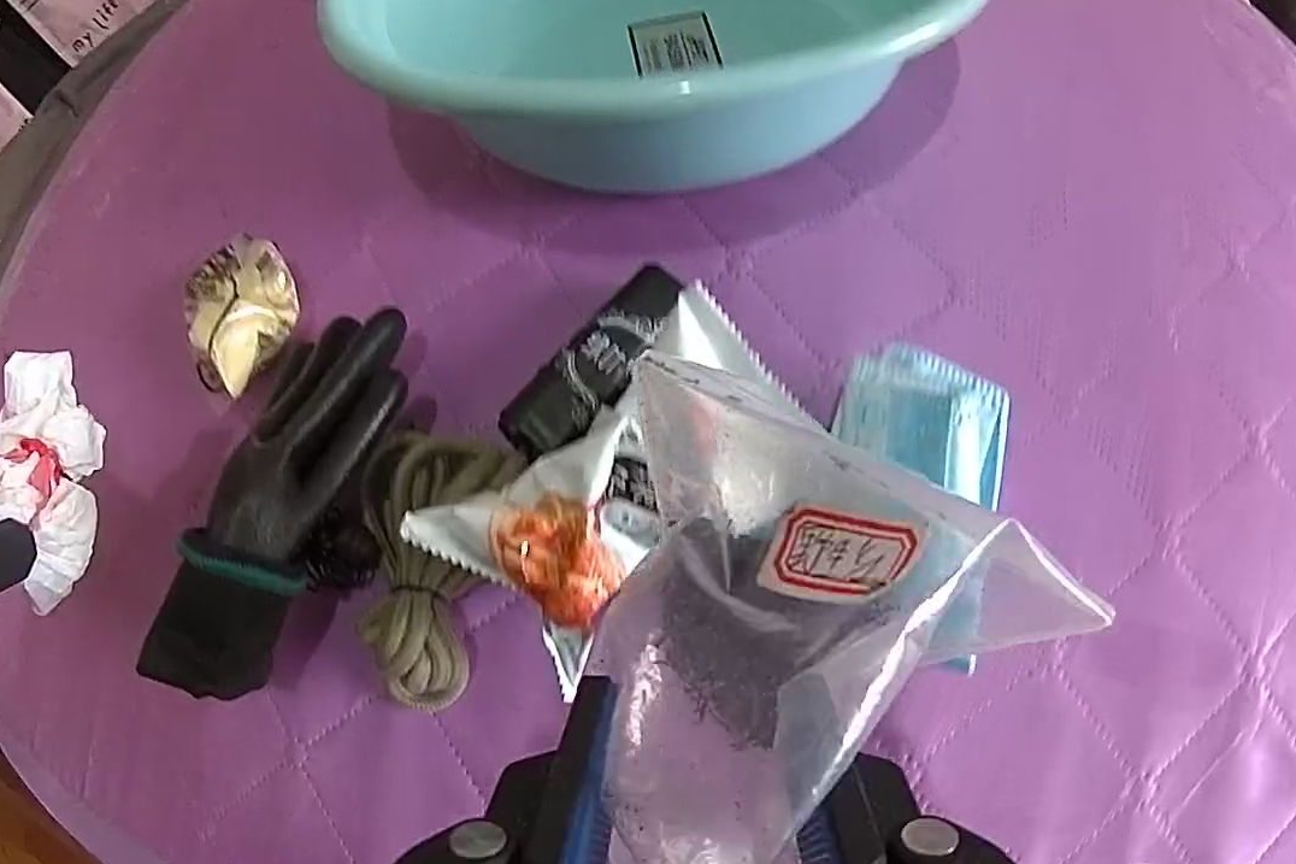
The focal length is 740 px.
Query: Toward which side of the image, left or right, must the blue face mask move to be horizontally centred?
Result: left
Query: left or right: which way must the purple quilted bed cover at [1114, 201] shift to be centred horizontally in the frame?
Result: left
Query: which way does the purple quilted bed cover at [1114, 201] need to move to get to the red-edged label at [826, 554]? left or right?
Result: left
